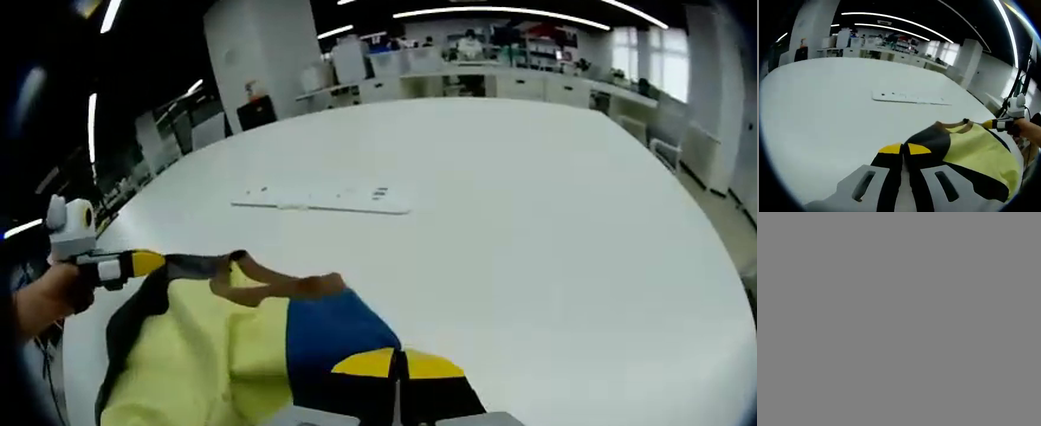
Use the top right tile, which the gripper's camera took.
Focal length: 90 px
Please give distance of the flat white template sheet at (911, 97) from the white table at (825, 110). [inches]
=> About 9.6 in.
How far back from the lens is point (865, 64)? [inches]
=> About 19.7 in.
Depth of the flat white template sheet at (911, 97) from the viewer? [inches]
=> About 11.6 in.
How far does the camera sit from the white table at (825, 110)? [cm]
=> About 15.0 cm.
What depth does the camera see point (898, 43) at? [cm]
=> About 482.3 cm.
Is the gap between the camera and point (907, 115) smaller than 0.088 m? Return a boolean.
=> False
